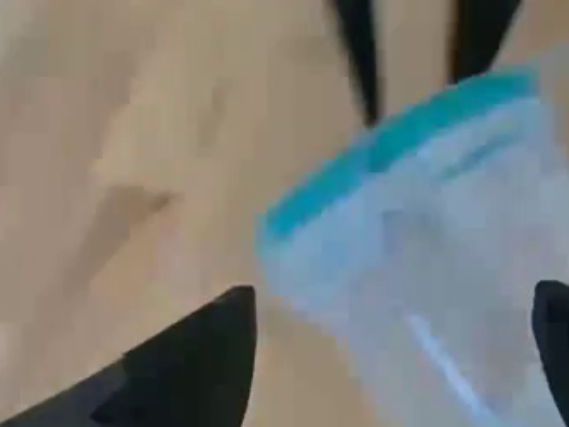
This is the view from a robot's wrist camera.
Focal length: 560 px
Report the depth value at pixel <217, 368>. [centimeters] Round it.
8 centimeters

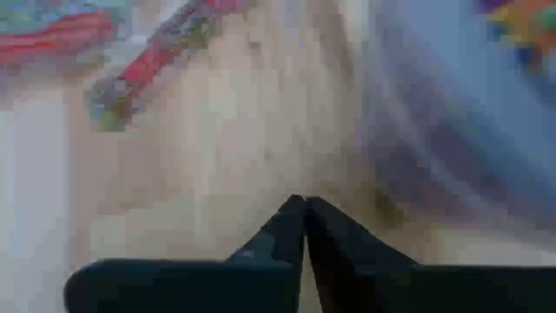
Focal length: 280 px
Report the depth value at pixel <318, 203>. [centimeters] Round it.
9 centimeters

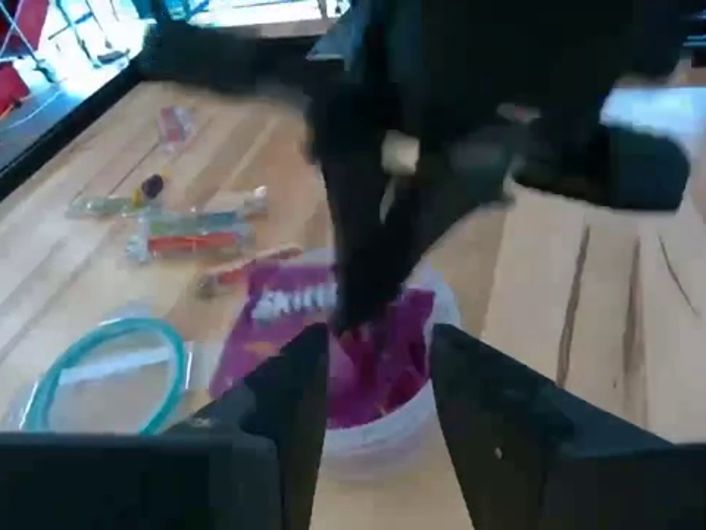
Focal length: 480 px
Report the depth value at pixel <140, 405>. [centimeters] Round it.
31 centimeters

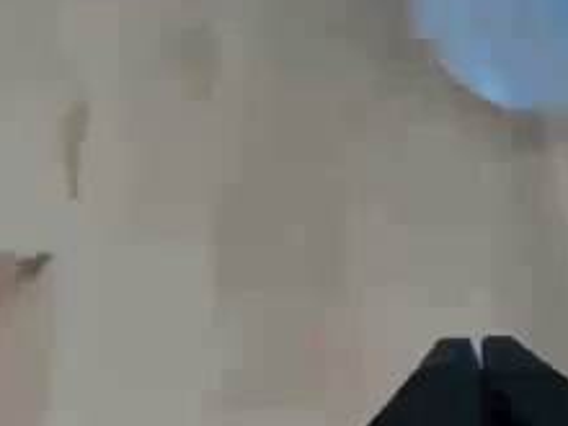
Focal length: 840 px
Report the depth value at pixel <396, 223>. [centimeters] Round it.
26 centimeters

